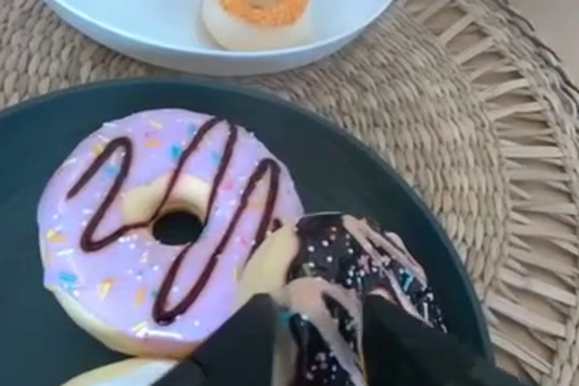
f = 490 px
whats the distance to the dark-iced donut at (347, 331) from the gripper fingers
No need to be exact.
5 mm
